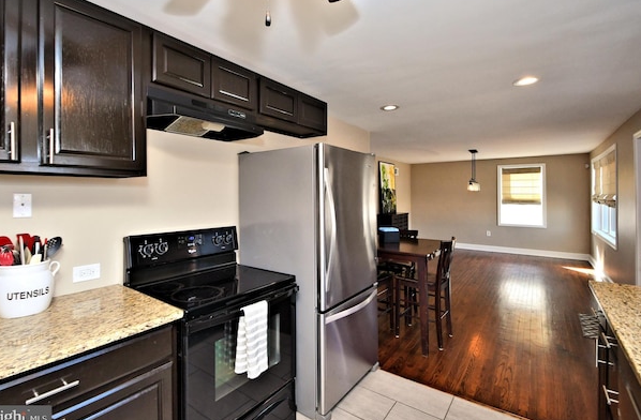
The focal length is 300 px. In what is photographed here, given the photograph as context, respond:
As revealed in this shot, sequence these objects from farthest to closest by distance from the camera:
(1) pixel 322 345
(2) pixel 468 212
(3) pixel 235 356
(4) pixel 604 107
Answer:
(2) pixel 468 212
(4) pixel 604 107
(1) pixel 322 345
(3) pixel 235 356

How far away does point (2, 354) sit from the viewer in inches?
38.0

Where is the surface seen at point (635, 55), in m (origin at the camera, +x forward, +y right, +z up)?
(1.97, 2.09, 1.03)

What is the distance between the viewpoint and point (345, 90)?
2.58 m

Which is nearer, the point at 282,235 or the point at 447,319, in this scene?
the point at 282,235

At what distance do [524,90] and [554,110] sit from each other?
0.95 metres

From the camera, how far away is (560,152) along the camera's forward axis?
252 inches

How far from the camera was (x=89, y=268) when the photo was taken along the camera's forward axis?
161cm

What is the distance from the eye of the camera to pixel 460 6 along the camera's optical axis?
1.47 meters

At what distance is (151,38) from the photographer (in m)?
1.62

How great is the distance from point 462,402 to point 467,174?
6.87 metres

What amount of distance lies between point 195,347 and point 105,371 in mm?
356

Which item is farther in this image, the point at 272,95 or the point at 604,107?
the point at 604,107

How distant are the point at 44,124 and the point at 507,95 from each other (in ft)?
10.9

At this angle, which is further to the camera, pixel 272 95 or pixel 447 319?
pixel 447 319

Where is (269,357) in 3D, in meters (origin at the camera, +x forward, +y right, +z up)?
(1.83, -0.31, -0.88)

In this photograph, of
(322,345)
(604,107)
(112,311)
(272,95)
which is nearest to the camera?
(112,311)

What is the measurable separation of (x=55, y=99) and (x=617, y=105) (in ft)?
14.9

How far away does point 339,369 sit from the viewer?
2102 millimetres

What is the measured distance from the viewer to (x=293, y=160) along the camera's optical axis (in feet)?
6.59

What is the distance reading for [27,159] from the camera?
121 cm

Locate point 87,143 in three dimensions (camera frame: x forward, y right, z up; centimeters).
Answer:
(136, -105, 30)

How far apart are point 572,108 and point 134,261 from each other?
4.22 m
